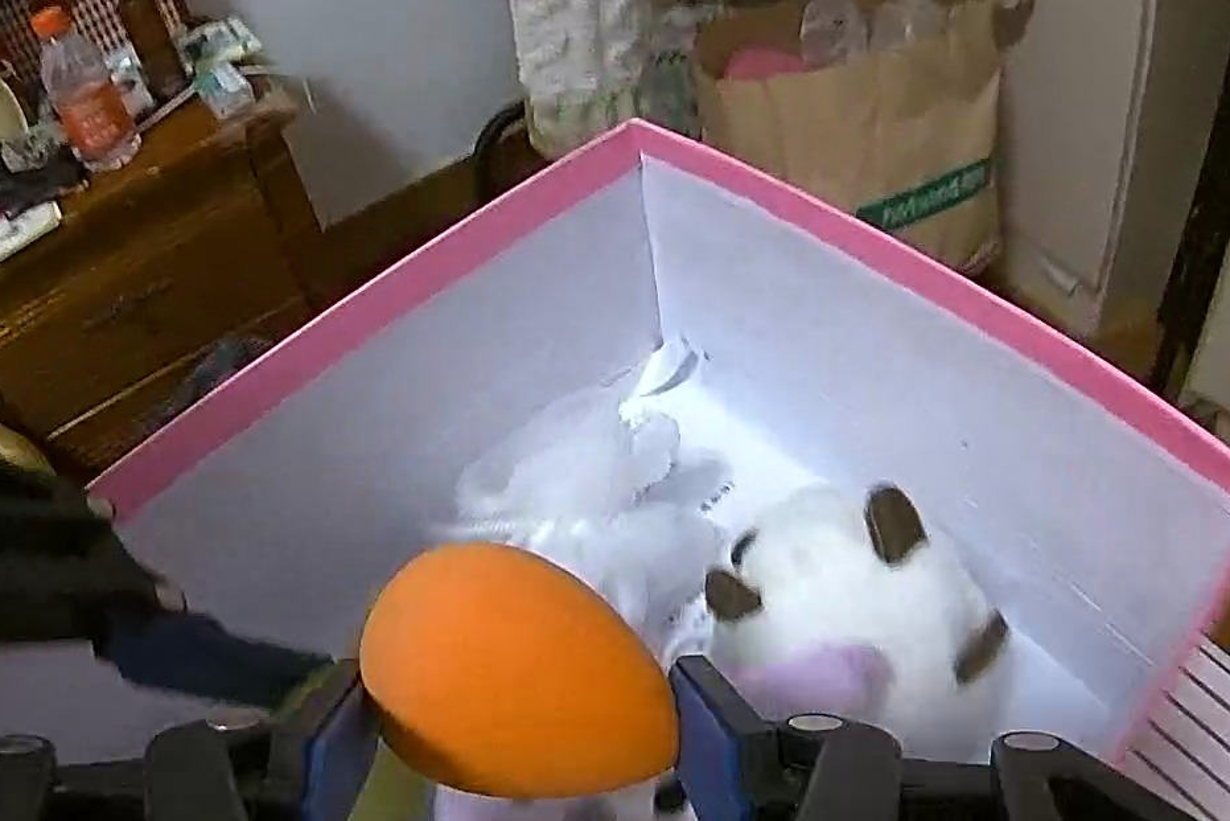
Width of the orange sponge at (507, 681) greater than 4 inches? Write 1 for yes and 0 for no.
0
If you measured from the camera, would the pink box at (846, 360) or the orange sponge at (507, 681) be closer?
The orange sponge.
